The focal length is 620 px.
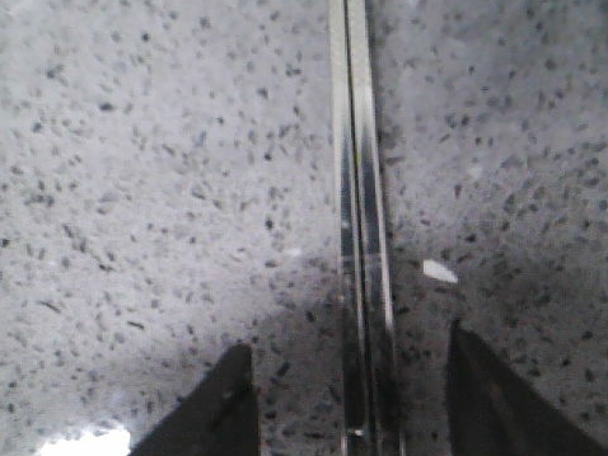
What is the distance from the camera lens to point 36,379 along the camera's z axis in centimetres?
13.6

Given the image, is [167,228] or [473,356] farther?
[167,228]

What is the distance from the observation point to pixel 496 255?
0.126m

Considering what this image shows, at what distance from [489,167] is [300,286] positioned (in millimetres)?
46

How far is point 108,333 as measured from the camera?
135 mm

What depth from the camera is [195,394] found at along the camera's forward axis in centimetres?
9.5

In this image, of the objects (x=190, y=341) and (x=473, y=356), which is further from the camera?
(x=190, y=341)

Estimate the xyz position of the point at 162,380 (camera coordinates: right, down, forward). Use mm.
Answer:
(-29, 32, 133)

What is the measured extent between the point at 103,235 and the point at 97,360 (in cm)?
2.6

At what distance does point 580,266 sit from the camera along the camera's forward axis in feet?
0.408

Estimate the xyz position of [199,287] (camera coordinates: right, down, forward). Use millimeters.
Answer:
(-22, 12, 133)

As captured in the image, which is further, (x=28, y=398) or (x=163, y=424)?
(x=28, y=398)

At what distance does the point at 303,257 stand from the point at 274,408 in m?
0.031

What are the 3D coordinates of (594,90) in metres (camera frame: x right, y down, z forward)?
(0.060, -0.028, 0.125)

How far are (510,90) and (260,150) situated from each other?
54 millimetres

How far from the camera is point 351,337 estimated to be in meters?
0.129

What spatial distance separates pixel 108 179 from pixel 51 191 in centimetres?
1.2

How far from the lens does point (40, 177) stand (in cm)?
13.8

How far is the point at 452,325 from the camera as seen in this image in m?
0.127

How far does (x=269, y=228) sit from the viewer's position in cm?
13.2

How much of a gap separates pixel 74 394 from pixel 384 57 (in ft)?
0.314
